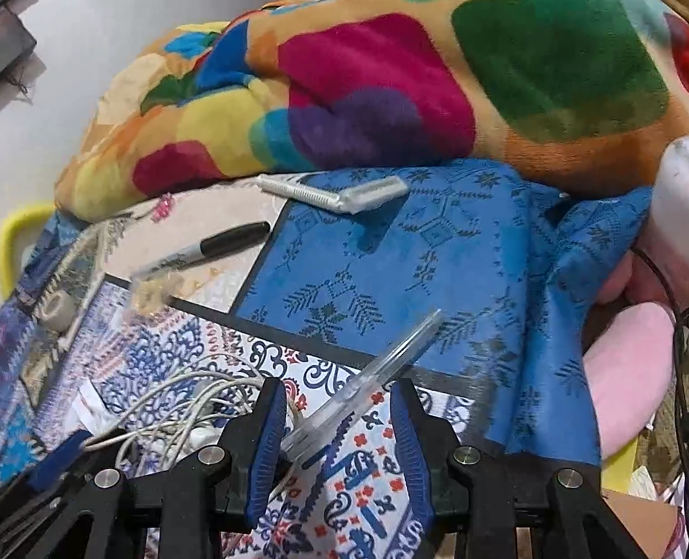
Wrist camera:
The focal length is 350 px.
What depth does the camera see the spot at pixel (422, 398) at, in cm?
About 12.2 centimetres.
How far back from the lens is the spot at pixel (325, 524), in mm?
The depth is 107 millimetres.
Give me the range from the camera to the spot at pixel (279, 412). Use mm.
It's roughly 102 millimetres from the lens.
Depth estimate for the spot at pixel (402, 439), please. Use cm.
I'd estimate 9.6 centimetres.
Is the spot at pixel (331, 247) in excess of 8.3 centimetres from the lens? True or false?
True
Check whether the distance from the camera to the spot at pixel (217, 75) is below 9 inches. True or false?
False
